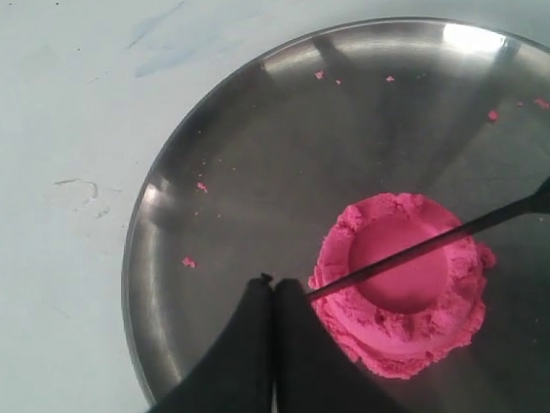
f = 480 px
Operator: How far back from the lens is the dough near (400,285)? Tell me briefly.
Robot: The camera is separated from the dough near (400,285) by 196 mm.
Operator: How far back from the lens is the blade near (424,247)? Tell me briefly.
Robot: The camera is separated from the blade near (424,247) by 199 mm.
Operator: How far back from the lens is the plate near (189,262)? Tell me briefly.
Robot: The camera is separated from the plate near (189,262) by 259 mm.
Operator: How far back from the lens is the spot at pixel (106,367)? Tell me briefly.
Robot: The camera is separated from the spot at pixel (106,367) by 249 mm.
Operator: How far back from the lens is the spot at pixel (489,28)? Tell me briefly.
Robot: The camera is separated from the spot at pixel (489,28) by 264 mm.
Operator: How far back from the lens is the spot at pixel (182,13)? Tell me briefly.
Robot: The camera is separated from the spot at pixel (182,13) by 351 mm.
